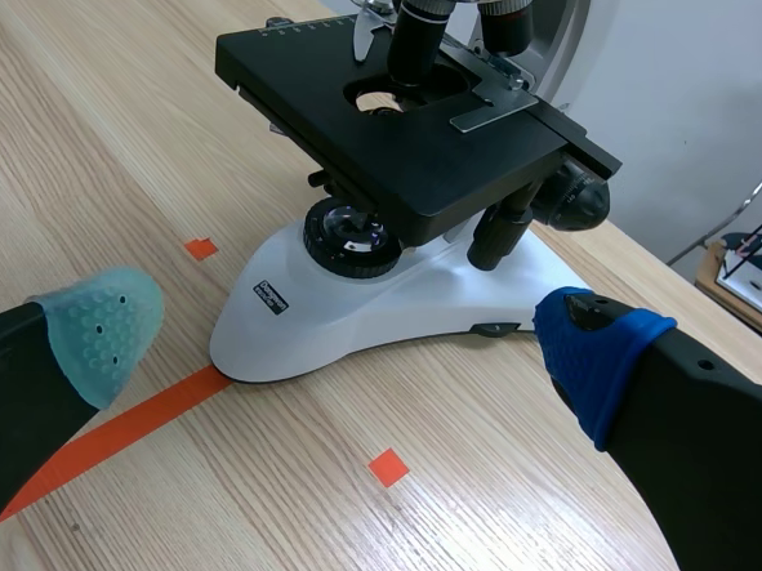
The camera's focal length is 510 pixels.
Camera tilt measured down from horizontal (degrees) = 48
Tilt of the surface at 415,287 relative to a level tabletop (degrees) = 42
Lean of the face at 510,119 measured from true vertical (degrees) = 89
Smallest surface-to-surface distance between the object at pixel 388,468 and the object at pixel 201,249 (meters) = 0.196
